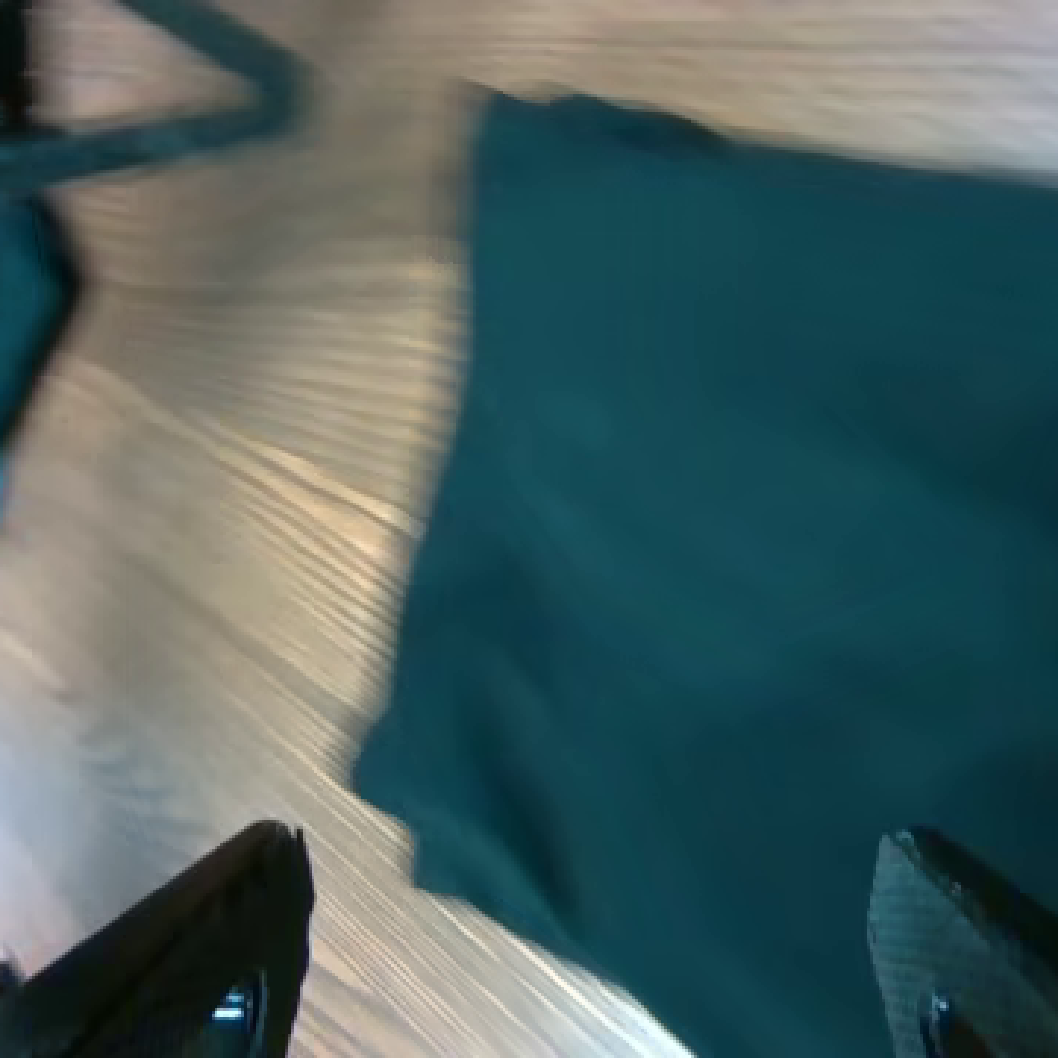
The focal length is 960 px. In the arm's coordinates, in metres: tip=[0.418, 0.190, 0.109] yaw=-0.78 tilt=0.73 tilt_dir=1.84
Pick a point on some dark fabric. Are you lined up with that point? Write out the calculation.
Dark fabric: pixel (985, 524)
Spot straight below the gripper: (957, 662)
Gap right in the picture ~ 0.004 m
Gap up in the picture ~ 0.028 m
Picture right, in the arm's axes = (cos(yaw), sin(yaw)) = (cos(-0.78), sin(-0.78)) = (0.711, -0.703)
Picture up, in the arm's axes = (-sin(yaw), cos(yaw)) = (0.703, 0.711)
Move = gap right * picture right + gap up * picture up = 0.004 * (0.711, -0.703) + 0.028 * (0.703, 0.711) = (0.023, 0.017) m
Target = tip + move = (0.418, 0.190) + (0.023, 0.017) = (0.441, 0.207) m
Length of the move = sqrt(0.023**2 + 0.017**2) = 0.029 m
Lined up (within 0.02 m)? 0.029 >= 0.02, so no
